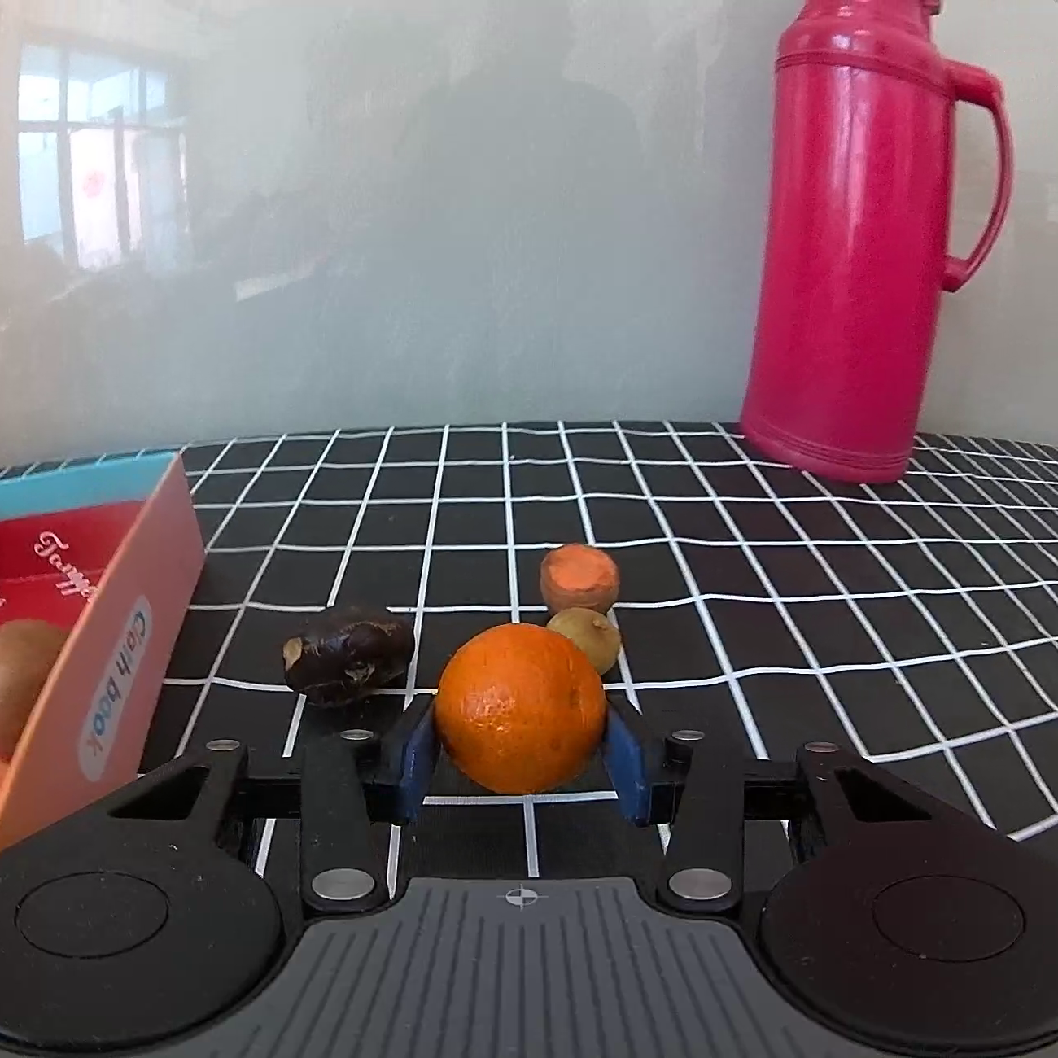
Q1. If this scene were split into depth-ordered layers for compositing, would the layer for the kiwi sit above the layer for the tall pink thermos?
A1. yes

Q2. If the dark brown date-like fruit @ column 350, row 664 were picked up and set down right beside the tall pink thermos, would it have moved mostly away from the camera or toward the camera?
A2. away from the camera

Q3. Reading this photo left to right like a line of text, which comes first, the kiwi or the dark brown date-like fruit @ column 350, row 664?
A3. the kiwi

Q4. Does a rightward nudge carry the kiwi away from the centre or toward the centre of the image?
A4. toward the centre

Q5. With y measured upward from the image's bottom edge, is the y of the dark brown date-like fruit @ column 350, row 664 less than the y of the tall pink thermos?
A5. yes

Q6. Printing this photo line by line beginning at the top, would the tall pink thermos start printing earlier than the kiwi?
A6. yes

